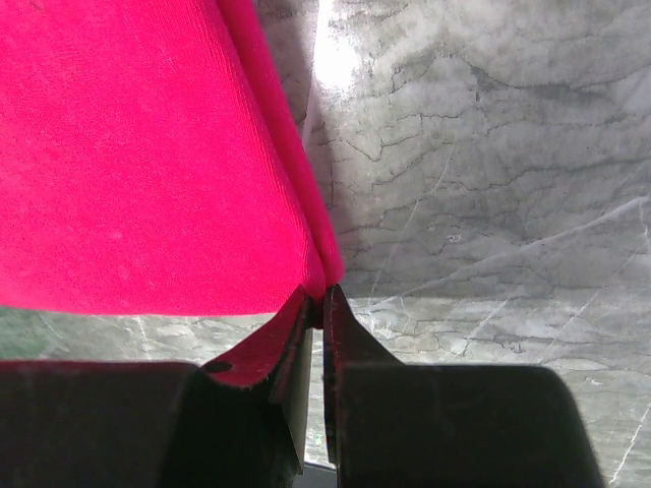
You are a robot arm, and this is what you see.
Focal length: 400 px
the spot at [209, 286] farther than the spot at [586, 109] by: 67 millimetres
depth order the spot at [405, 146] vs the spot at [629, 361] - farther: the spot at [629, 361]
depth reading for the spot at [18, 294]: 195 millimetres
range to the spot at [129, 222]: 138 millimetres
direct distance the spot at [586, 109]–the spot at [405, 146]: 40 millimetres
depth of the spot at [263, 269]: 139 millimetres
